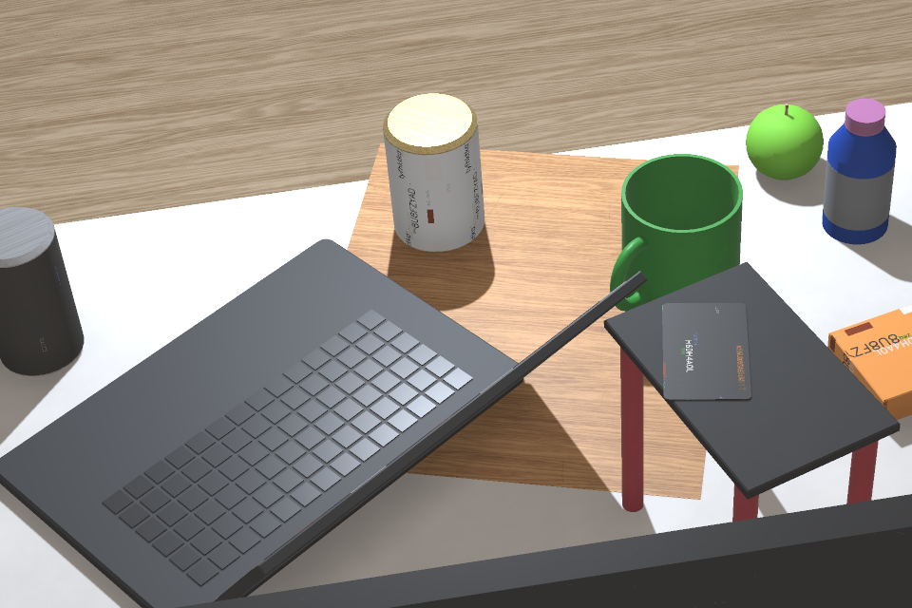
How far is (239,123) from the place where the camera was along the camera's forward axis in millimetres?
3031

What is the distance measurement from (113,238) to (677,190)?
46.5cm

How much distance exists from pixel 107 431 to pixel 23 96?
1736 mm

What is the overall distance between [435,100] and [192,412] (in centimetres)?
31.4

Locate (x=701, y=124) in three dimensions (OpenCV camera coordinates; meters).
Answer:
(0.361, -0.263, 2.958)

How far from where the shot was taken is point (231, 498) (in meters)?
1.43

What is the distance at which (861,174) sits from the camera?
1543 millimetres

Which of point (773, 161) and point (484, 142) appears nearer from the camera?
point (773, 161)

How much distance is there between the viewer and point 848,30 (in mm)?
3100

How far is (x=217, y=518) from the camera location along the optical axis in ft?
4.63

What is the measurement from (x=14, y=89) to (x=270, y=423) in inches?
70.55

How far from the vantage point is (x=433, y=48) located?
313.5 centimetres

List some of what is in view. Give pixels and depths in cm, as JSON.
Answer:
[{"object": "mug", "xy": [677, 206], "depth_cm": 157.3}, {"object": "can", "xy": [434, 172], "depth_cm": 155.4}]

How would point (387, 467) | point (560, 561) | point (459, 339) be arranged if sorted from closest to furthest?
point (560, 561), point (387, 467), point (459, 339)

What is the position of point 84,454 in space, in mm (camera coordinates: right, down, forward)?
(-271, 110, 1466)

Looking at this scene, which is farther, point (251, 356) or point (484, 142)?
point (484, 142)

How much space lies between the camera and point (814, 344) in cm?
127.5

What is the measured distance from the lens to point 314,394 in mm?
1494
